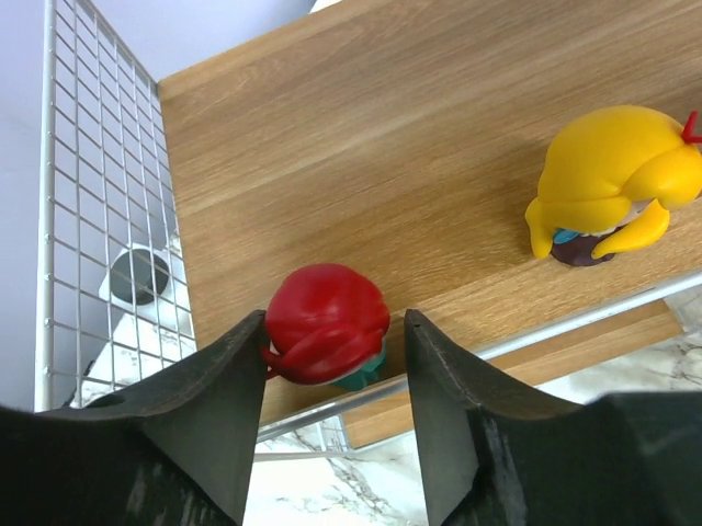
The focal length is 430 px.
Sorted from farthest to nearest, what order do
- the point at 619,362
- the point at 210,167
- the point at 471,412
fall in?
the point at 619,362
the point at 210,167
the point at 471,412

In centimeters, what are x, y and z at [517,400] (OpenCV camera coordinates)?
(2.8, 2.3, 7.3)

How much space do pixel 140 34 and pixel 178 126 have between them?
286 millimetres

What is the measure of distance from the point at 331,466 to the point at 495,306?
0.937ft

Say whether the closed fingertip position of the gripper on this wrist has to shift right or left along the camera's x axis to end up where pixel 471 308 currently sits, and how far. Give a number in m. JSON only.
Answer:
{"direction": "right", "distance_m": 0.047}

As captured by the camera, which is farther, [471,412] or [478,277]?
[478,277]

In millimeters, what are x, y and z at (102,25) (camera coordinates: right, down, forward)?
(-114, -109, 193)

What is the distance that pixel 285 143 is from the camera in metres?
0.195

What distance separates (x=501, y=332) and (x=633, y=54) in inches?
5.07

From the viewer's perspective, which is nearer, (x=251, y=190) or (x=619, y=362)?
(x=251, y=190)

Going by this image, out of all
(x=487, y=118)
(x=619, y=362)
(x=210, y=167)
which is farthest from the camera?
(x=619, y=362)

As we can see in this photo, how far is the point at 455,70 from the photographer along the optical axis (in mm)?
190

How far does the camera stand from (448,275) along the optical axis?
0.156 meters

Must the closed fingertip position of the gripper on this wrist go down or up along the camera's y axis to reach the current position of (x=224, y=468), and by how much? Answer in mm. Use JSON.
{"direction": "down", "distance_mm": 27}

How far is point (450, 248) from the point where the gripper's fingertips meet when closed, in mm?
50

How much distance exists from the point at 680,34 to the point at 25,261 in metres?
0.490

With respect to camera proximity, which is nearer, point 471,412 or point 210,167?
point 471,412

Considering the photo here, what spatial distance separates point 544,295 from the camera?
0.147m

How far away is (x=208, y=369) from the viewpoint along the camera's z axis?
0.309 feet

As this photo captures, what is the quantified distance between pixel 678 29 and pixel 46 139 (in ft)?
0.776

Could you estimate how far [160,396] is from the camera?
79mm

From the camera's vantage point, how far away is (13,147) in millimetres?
351

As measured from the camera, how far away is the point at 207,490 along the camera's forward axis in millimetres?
88

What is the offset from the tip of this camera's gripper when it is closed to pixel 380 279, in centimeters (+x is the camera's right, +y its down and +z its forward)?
(1.6, -1.4, 1.2)

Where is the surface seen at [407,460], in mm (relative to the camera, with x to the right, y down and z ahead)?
(45, 166, 364)

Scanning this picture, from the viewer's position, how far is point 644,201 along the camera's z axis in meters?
0.105
